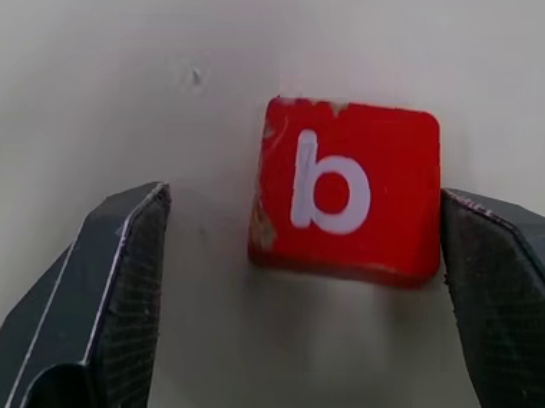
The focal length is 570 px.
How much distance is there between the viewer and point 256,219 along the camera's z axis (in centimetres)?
9.8

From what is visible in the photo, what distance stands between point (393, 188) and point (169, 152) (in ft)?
0.135

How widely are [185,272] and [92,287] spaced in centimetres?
3.3

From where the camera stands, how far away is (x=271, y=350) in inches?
3.80

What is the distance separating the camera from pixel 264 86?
116mm

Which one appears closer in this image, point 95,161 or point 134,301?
point 134,301

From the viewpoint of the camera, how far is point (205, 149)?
0.108 m

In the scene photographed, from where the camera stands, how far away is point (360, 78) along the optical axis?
12.0 centimetres

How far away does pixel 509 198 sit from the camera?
0.377 feet

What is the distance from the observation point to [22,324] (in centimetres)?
6.2

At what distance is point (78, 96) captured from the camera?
0.108 m

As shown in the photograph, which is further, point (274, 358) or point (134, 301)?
point (274, 358)

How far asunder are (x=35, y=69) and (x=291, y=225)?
6.1 cm

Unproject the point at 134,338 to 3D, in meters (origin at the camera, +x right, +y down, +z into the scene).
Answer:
(-0.018, 0.018, 0.074)

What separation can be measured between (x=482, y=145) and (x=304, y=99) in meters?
0.040

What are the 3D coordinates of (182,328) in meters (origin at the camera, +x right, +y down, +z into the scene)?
(-0.015, 0.021, 0.095)

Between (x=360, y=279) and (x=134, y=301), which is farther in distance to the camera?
(x=360, y=279)

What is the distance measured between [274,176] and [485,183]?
44 millimetres

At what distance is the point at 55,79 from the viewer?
0.356 feet

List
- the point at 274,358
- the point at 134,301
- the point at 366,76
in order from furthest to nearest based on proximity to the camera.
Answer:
the point at 366,76
the point at 274,358
the point at 134,301

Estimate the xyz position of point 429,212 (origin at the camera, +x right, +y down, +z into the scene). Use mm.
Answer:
(26, 1, 100)

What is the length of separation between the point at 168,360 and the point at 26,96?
0.058 m

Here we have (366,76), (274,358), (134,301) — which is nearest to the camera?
(134,301)
